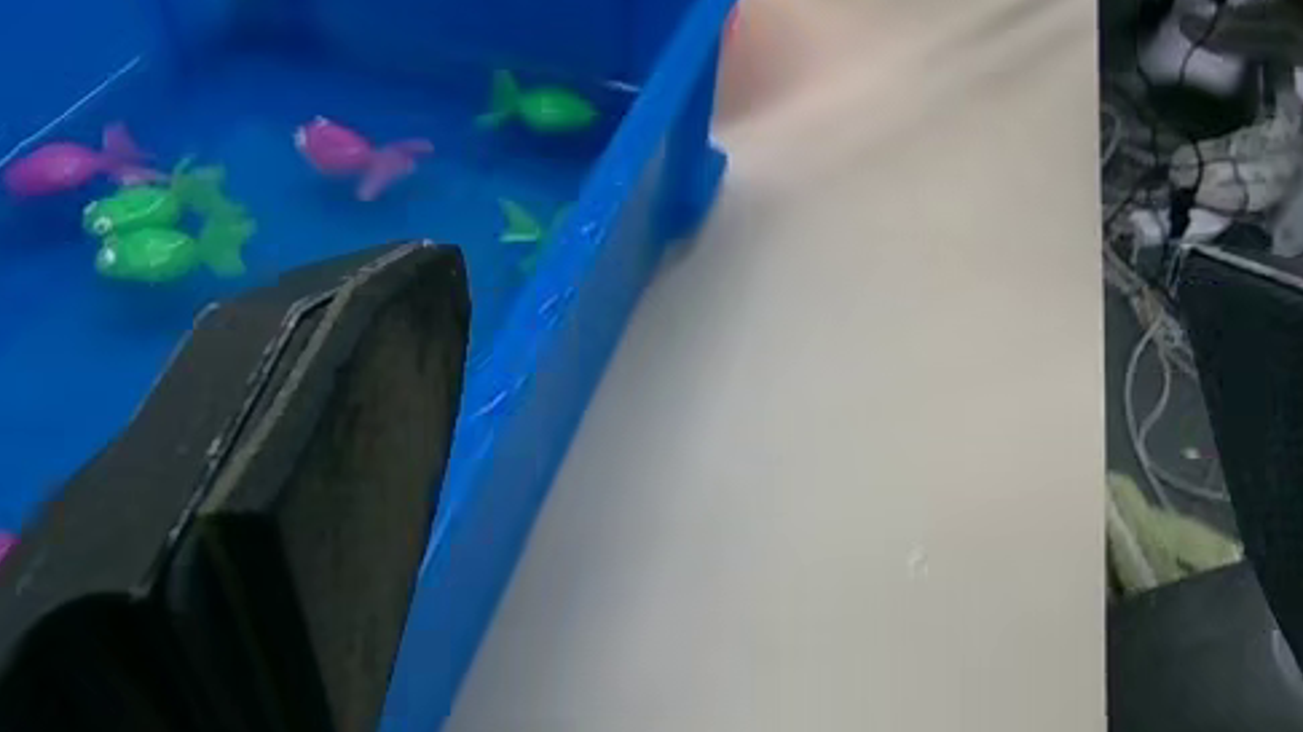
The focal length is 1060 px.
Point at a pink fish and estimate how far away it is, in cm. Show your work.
Pixel: (336, 148)
Edge pixels: (298, 150), (410, 173)
Span in pixels = √((410 - 298)² + (173 - 150)²) = 114 px
Real span ≈ 3.5 cm
Depth = focal length · real span / span in pixels = 1060 · 3.5 / 114 = 32.5 cm
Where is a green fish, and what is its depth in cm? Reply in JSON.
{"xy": [540, 108], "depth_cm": 33.6}
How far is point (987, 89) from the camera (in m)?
0.424
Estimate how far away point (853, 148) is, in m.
0.383
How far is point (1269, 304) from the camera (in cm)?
8.3
